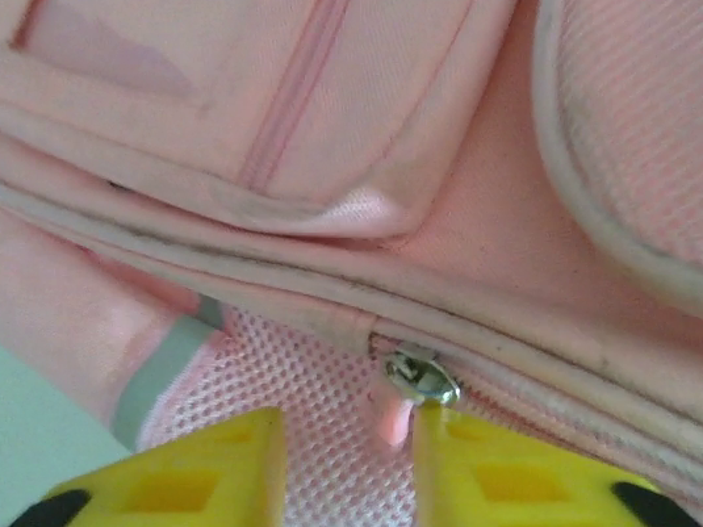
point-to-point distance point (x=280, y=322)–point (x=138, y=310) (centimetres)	5
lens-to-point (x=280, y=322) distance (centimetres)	12
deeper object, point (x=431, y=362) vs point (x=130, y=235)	point (x=130, y=235)
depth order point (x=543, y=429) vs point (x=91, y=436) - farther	point (x=91, y=436)
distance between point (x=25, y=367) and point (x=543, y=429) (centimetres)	20
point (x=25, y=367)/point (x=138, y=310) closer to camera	point (x=138, y=310)
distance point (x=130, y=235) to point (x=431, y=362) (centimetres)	8
